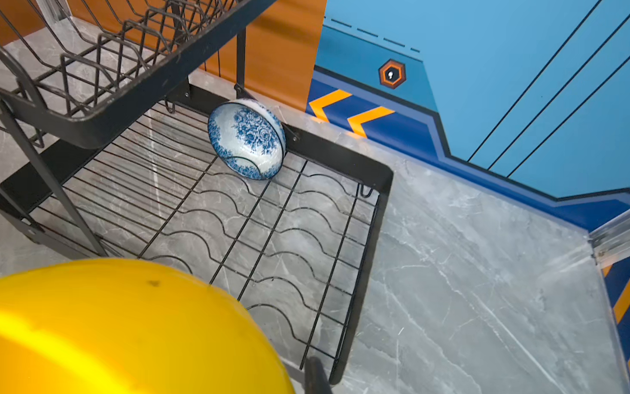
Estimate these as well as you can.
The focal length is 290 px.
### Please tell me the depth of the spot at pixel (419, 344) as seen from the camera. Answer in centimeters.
approx. 36.0 centimeters

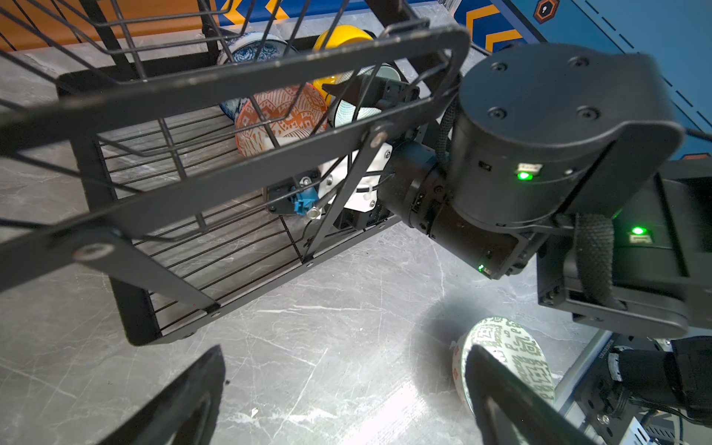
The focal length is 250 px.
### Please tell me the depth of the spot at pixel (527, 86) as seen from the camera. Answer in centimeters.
approx. 10.0 centimeters

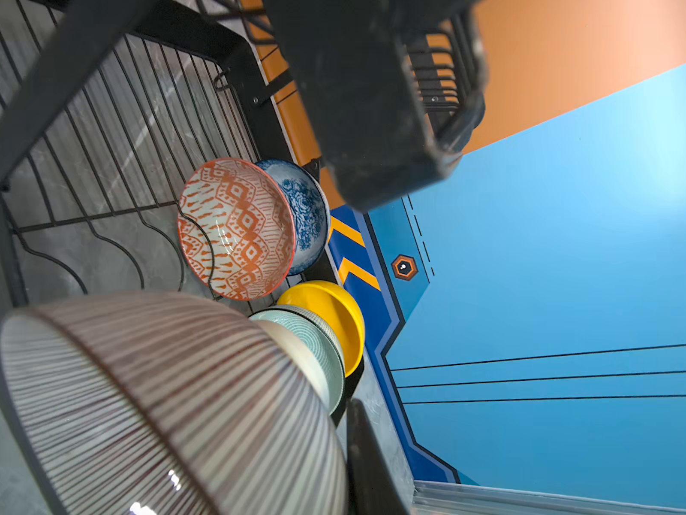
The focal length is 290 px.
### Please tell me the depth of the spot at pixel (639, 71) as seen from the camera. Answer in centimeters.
approx. 33.8 centimeters

